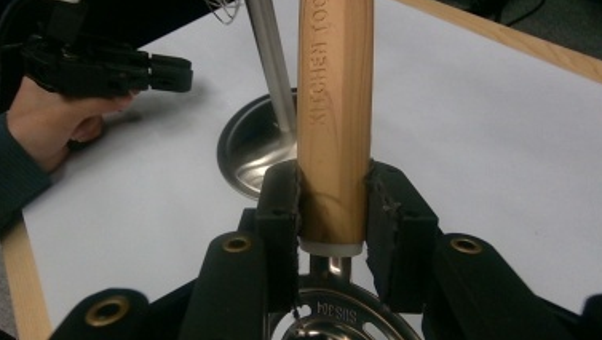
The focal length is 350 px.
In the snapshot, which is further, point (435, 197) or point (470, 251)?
point (435, 197)

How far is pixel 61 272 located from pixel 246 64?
289 millimetres

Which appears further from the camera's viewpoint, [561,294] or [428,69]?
[428,69]

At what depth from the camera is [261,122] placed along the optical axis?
1.154 feet

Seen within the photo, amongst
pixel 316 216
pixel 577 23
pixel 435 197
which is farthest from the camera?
pixel 577 23

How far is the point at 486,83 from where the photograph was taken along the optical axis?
34.8cm

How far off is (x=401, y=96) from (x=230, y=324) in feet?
1.108

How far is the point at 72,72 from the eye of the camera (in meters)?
0.292

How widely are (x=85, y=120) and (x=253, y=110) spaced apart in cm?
16.7

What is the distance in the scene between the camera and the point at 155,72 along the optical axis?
33.4cm

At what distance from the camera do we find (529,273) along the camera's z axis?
0.766 feet

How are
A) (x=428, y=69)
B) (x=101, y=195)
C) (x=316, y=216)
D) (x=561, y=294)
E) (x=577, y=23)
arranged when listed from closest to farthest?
(x=316, y=216)
(x=561, y=294)
(x=101, y=195)
(x=428, y=69)
(x=577, y=23)

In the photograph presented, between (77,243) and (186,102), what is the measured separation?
7.21 inches

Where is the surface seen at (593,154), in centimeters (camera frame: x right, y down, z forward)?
(23.7, -1.3, 28.3)

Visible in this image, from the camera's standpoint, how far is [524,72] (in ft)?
1.148

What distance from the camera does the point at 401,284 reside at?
0.251 ft

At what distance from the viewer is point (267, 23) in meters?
0.236

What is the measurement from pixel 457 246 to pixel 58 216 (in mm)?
361

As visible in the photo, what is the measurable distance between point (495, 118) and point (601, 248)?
13.2cm

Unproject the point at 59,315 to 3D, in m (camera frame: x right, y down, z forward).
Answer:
(-0.185, 0.112, 0.260)

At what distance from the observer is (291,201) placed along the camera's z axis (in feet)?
0.264

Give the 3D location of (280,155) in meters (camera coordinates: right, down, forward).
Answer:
(-0.019, -0.013, 0.321)

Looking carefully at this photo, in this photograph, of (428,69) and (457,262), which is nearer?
(457,262)
